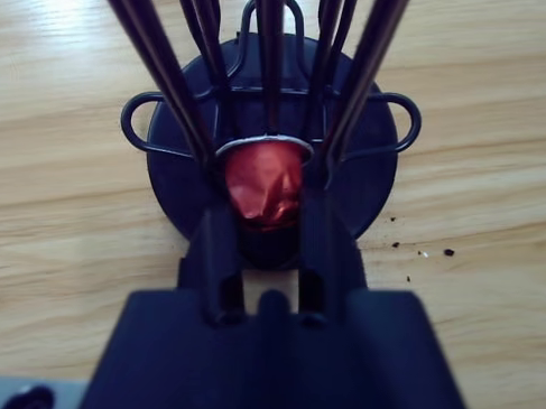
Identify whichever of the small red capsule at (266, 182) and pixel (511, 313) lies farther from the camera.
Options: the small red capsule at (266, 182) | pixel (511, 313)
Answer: pixel (511, 313)
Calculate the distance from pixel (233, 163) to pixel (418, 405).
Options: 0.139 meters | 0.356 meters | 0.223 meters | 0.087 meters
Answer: 0.087 meters
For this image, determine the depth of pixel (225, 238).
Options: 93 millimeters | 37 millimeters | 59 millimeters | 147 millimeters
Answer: 93 millimeters
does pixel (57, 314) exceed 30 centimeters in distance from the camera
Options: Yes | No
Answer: No
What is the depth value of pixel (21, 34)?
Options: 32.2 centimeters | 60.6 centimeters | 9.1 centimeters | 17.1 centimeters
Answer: 17.1 centimeters
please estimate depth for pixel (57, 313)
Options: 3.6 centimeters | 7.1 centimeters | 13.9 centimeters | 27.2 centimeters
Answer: 13.9 centimeters
